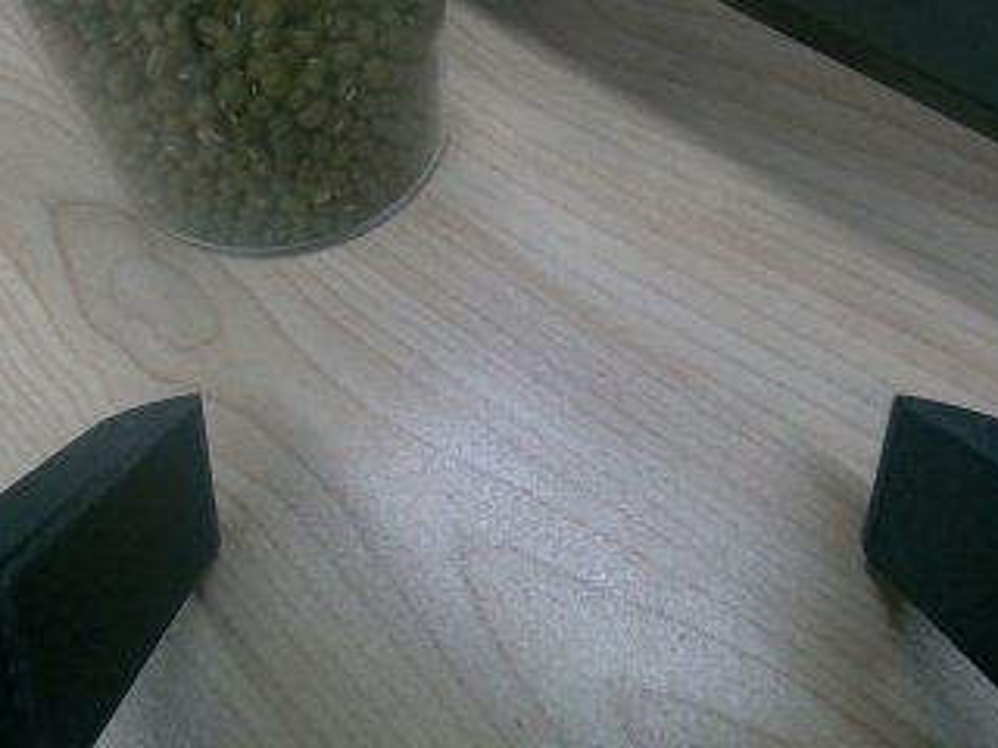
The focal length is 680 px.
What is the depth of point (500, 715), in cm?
8.1
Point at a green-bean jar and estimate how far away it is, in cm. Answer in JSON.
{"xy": [257, 101], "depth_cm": 8.9}
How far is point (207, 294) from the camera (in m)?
0.109
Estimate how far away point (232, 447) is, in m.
0.097
